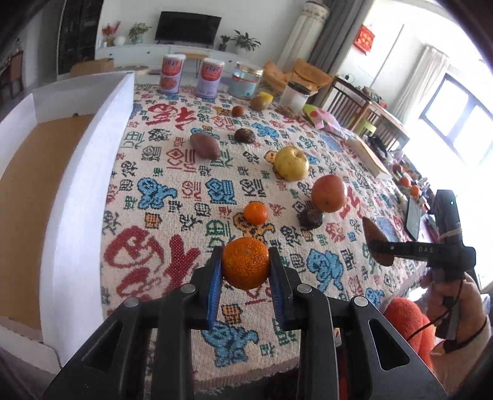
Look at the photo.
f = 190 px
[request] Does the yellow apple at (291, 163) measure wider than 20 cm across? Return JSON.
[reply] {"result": false}
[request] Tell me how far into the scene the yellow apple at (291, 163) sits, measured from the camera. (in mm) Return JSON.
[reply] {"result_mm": 326}
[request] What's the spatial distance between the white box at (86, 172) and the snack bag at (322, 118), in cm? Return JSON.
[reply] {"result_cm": 67.1}
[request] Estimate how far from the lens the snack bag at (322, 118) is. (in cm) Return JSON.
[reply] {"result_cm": 58.0}
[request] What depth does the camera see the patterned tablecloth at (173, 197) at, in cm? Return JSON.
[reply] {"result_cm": 25.3}
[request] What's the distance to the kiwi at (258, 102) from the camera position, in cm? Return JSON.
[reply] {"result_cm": 50.9}
